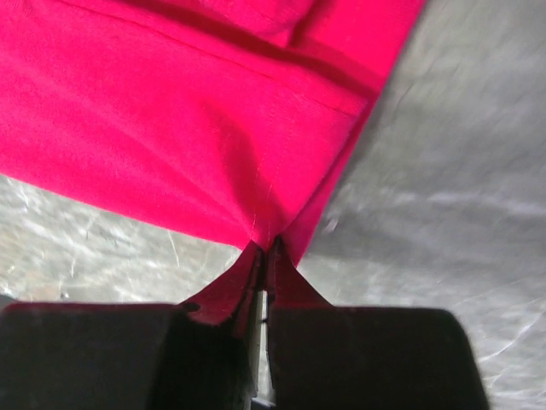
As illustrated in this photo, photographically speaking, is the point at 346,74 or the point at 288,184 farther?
the point at 288,184

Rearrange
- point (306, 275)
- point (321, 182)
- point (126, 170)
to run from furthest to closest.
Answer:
point (306, 275)
point (126, 170)
point (321, 182)

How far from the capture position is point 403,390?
0.03 metres

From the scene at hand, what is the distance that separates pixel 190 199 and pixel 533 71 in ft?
0.39

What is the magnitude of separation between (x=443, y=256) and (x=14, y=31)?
0.562 ft

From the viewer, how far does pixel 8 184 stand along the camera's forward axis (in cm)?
18.4

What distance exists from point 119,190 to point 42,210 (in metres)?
0.08

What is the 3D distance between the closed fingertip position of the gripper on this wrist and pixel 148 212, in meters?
0.06

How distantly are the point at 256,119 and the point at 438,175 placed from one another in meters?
0.06

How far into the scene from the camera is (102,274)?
232mm

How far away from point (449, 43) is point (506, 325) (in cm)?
13.2

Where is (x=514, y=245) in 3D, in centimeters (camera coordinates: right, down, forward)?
(8.3, 1.5, 11.7)

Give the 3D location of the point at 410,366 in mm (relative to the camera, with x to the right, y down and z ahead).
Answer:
(12, 15, 30)

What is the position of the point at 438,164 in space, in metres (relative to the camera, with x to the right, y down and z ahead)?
(0.049, -0.012, 0.103)

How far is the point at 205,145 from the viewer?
11.8cm

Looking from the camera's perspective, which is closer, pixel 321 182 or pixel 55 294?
pixel 321 182

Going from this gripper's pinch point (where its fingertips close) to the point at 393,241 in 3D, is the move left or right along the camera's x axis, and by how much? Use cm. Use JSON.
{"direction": "right", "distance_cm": 5.0}

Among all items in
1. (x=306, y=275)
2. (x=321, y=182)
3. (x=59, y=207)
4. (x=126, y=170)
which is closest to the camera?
(x=321, y=182)

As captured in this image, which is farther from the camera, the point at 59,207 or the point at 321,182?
the point at 59,207

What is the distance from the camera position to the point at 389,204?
0.393 feet

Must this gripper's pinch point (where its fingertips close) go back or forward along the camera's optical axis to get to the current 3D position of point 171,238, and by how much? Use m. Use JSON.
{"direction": "forward", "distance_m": 0.026}

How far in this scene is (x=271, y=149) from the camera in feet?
0.37

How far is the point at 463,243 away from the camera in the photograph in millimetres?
123

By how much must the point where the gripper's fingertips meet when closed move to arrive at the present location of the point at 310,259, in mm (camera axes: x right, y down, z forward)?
(19, 7, 5)

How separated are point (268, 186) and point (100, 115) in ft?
0.22

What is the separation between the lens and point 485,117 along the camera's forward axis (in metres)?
0.09

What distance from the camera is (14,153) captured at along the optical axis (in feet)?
0.49
